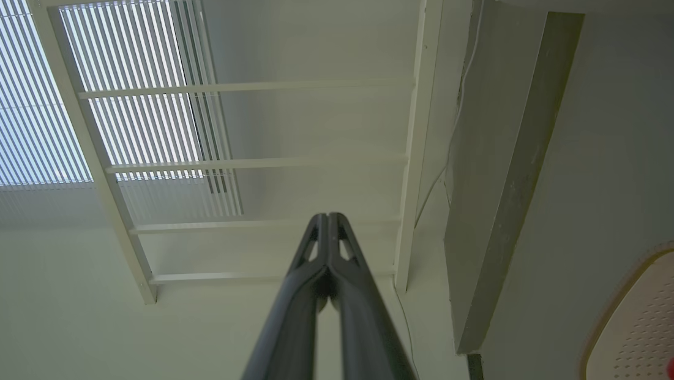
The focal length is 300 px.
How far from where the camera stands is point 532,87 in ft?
1.96

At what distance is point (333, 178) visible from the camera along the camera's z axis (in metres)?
1.07

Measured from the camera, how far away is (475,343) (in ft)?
3.06

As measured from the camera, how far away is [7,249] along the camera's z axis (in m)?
0.98

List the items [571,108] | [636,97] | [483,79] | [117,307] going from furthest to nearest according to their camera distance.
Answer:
[117,307] → [483,79] → [571,108] → [636,97]

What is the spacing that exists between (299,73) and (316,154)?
272 mm

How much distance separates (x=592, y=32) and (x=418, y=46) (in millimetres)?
314

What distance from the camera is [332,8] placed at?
867mm

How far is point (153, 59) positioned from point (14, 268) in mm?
954

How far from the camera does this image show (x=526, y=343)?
2.412ft

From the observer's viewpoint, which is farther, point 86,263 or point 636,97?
point 86,263

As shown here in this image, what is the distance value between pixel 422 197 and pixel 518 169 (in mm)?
426

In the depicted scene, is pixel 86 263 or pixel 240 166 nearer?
pixel 240 166

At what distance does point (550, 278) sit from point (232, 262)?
89.2 centimetres

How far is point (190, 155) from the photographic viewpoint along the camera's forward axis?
3.018ft

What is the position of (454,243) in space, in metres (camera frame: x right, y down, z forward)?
(0.374, 0.169, 0.969)

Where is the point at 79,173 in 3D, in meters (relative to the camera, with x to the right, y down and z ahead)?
(-0.992, -0.066, 1.075)

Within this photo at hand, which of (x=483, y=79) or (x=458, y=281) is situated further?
(x=458, y=281)

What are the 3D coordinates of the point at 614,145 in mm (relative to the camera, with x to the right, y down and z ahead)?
(456, -73, 502)

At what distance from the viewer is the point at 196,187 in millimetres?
1036

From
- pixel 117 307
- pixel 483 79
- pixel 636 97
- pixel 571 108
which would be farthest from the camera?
pixel 117 307

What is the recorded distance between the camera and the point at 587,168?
55.6 centimetres

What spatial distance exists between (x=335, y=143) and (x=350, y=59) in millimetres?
268
